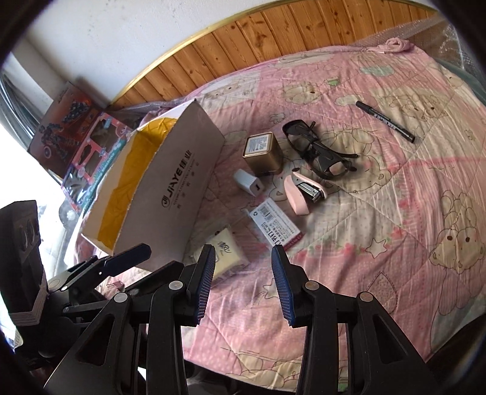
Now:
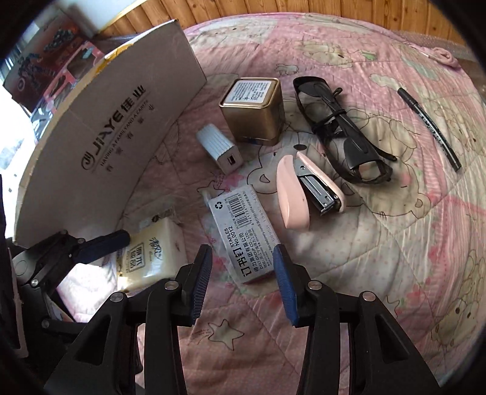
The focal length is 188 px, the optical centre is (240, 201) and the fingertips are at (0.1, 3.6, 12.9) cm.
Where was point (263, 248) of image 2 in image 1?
[285, 228]
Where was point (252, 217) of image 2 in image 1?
[275, 214]
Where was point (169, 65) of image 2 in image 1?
[201, 133]
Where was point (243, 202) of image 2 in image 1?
[268, 207]
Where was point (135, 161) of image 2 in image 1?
[193, 201]
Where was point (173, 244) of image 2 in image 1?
[235, 242]
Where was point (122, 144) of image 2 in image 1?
[184, 190]
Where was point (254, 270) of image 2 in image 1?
[282, 241]
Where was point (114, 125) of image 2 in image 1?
[178, 178]
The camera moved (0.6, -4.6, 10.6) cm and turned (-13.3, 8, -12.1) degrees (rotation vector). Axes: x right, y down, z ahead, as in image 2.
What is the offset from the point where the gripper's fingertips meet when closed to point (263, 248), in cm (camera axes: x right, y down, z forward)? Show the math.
In image 1: (285, 228)
Lens distortion: small
Corrected for the turn = (285, 228) rotated by (13.3, -8, 12.1) degrees = (256, 190)
Disparity in y = 190 - 248 = -58 px
Pixels from centre = 190 - 201 = -11 px
Depth = (focal length * move down - pixels from centre * move ahead) / disparity = (188 * (-4.6) - (-11) * 10.6) / (-58) = (-864.8 - (-116.6)) / (-58) = -748.2 / (-58) = 12.9 cm
Right of the camera = (x - centre x) * depth / focal length = (263 - 240) * 12.9 / 188 = 1.6 cm
Down from the camera = (y - centre y) * depth / focal length = (248 - 201) * 12.9 / 188 = 3.2 cm
Offset = (right, down, depth) - fingertips = (1.6, 3.2, 12.9) - (0.1, 3.6, 12.9) = (1.5, -0.4, 0.0) cm
Is that point where the fingertips would close? yes
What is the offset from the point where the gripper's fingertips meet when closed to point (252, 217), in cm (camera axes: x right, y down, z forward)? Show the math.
In image 1: (275, 214)
Lens distortion: small
Corrected for the turn = (275, 214) rotated by (13.3, -8, 12.1) degrees = (250, 175)
Disparity in y = 175 - 217 = -42 px
Pixels from centre = 175 - 201 = -26 px
Depth = (focal length * move down - pixels from centre * move ahead) / disparity = (188 * (-4.6) - (-26) * 10.6) / (-42) = (-864.8 - (-275.6)) / (-42) = -589.2 / (-42) = 14.0 cm
Right of the camera = (x - centre x) * depth / focal length = (252 - 240) * 14.0 / 188 = 0.9 cm
Down from the camera = (y - centre y) * depth / focal length = (217 - 201) * 14.0 / 188 = 1.2 cm
Offset = (right, down, depth) - fingertips = (0.9, 1.2, 14.0) - (0.1, 3.6, 12.9) = (0.8, -2.4, 1.1) cm
Is that point where the fingertips would close? no
